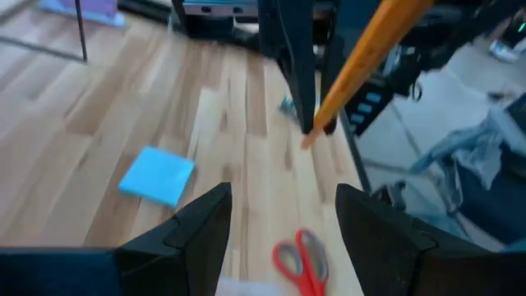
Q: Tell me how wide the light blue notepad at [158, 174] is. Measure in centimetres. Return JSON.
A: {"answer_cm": 8.0}
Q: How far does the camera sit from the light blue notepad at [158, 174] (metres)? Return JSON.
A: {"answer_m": 0.369}
